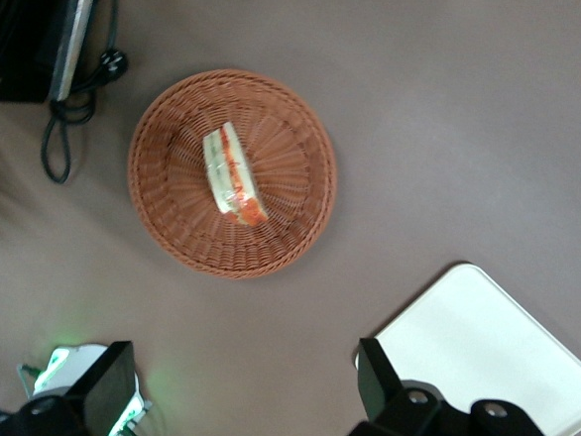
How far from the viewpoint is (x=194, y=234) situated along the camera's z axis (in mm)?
600

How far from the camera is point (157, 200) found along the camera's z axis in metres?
0.58

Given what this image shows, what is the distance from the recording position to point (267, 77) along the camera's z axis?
50.1 centimetres

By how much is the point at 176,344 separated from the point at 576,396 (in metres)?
0.69

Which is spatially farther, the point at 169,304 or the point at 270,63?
the point at 169,304

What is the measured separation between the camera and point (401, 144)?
1.841 feet

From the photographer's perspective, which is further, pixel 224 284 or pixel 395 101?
pixel 224 284

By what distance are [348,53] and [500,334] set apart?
50.5 cm

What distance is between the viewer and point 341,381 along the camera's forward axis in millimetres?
675

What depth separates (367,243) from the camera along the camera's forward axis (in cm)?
60.4

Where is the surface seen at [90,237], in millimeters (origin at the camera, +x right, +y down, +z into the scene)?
(-332, 32, 643)

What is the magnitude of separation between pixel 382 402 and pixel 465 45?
0.54 m

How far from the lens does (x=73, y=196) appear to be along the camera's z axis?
62.7cm

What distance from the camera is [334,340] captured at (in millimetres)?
654

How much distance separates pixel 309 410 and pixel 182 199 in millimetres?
440

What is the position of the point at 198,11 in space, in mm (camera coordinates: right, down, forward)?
(-129, -290, 538)

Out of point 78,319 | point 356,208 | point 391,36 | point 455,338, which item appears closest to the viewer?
point 391,36

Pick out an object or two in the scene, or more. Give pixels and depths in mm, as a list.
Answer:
- sandwich (232, 171): 495 mm
- round reddish-brown wicker basket (175, 238): 584 mm
- cream tray (491, 350): 630 mm
